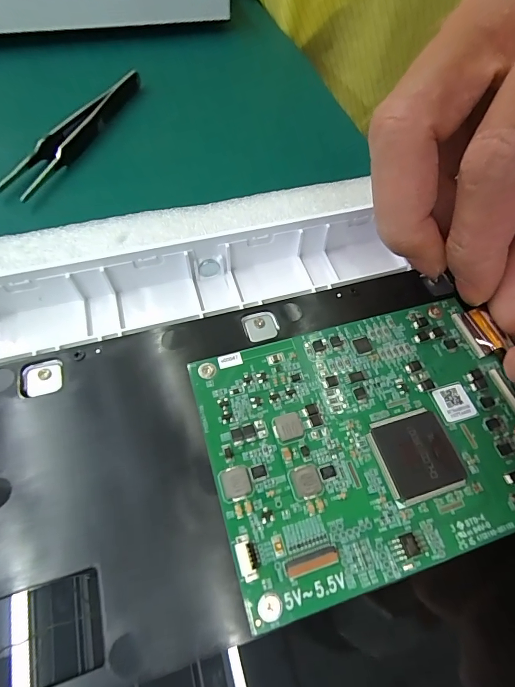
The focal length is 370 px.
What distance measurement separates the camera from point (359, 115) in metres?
0.34

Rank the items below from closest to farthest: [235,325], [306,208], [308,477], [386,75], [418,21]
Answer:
[308,477]
[235,325]
[306,208]
[418,21]
[386,75]

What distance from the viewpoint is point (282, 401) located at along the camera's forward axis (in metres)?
0.11

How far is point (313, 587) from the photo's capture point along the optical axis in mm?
83

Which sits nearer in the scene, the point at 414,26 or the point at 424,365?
the point at 424,365

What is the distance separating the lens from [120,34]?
0.26 meters

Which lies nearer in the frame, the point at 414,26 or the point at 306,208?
the point at 306,208

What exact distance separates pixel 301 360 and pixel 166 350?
0.04 m

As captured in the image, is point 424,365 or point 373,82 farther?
point 373,82

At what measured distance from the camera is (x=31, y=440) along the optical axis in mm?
103

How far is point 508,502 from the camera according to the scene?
0.09m

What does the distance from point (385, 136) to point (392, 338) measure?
58 millimetres

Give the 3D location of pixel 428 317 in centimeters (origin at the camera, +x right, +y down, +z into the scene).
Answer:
(5.8, -0.9, 12.3)

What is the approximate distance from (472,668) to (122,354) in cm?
14.1

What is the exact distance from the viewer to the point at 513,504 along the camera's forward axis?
93 mm

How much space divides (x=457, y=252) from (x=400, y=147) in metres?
0.04

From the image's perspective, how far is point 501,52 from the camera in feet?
0.31

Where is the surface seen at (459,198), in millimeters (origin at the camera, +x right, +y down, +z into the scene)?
(56, -40, 102)

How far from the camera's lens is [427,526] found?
3.55 inches

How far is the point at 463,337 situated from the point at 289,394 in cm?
6.2

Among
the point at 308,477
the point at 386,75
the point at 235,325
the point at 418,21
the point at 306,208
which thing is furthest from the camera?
the point at 386,75

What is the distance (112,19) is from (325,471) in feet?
1.03

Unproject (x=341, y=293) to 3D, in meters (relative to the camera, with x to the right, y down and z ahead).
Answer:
(0.031, -0.018, 0.133)
